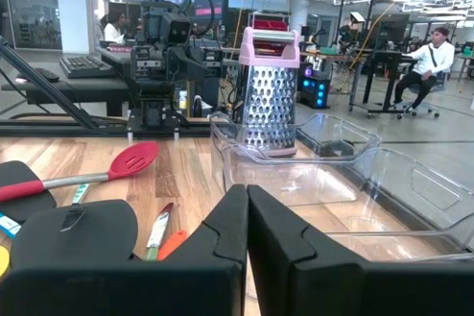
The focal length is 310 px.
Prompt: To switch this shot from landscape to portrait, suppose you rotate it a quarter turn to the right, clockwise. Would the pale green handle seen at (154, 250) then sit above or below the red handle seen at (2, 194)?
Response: below

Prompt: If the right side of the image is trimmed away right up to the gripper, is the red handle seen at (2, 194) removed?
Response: no

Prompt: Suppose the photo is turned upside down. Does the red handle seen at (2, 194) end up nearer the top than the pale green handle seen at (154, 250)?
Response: no

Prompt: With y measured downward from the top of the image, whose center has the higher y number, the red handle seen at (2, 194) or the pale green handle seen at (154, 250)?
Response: the pale green handle

